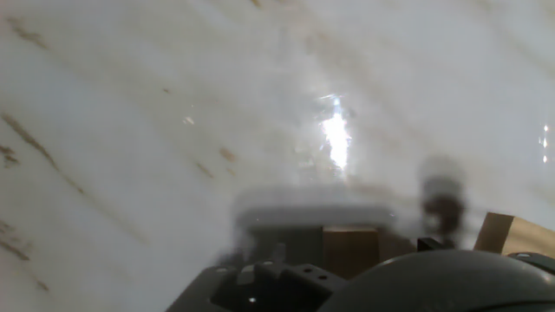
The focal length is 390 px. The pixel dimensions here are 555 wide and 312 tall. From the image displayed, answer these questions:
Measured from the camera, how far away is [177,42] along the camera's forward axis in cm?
24.7

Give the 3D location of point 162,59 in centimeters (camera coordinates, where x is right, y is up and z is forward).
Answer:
(-7.6, 6.2, 24.7)

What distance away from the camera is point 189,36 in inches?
9.74

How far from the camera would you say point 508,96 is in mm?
240

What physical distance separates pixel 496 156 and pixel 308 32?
0.137 m

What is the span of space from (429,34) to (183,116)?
0.528 ft

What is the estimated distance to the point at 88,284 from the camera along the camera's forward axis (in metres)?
0.239

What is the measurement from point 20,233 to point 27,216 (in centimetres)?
1.1

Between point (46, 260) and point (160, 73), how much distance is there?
13.5 centimetres

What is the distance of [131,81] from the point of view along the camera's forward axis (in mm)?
246

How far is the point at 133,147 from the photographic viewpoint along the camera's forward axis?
0.799 feet

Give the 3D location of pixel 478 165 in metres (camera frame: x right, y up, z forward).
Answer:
(0.118, -0.005, 0.238)

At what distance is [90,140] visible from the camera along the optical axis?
0.245 meters

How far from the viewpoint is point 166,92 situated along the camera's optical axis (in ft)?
0.805

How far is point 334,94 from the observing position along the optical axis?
243 mm

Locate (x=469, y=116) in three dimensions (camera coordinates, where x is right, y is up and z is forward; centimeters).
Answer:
(11.4, 2.5, 24.0)

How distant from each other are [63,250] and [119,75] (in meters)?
0.113

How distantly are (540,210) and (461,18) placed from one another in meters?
0.126
